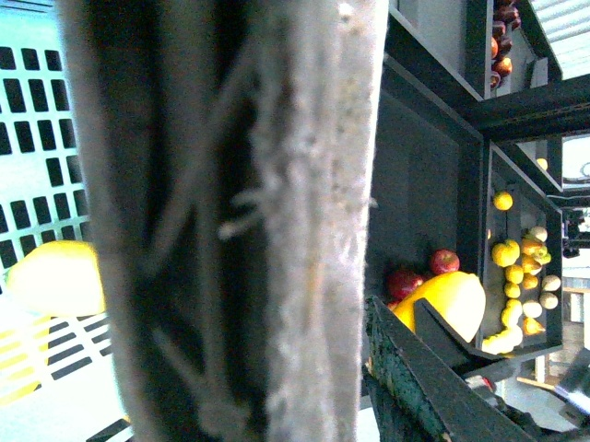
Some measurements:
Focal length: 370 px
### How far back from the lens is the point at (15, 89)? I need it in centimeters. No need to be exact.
about 25 cm

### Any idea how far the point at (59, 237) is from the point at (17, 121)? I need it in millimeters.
about 86 mm

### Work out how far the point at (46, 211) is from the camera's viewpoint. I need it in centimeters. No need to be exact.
about 27 cm

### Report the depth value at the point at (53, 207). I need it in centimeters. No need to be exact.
about 27 cm

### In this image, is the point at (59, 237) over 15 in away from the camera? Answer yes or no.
no

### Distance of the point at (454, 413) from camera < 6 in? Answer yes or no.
yes

